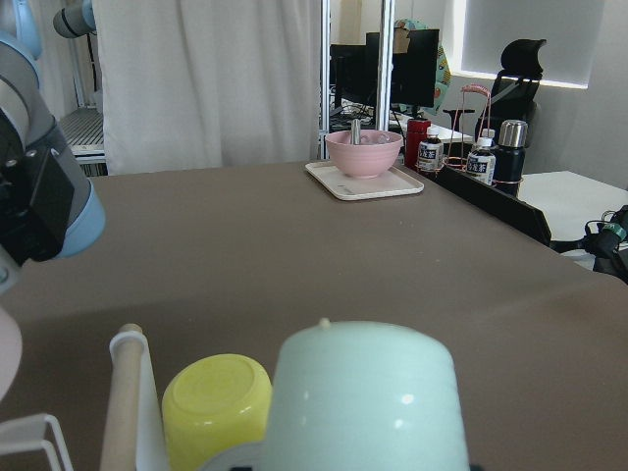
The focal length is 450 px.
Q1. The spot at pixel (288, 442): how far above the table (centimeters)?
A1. It's 23.3 centimeters up.

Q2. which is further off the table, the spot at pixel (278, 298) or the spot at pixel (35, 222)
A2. The spot at pixel (35, 222) is higher.

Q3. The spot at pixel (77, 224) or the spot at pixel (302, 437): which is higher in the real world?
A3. It's the spot at pixel (302, 437).

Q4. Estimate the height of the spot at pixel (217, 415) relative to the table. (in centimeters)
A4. Its height is 16.2 centimeters.

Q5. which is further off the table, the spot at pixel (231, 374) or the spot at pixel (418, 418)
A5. It's the spot at pixel (418, 418).

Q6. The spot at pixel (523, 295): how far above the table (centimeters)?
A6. Its height is 0.0 centimeters.

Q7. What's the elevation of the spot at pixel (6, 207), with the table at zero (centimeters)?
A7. Its height is 26.6 centimeters.

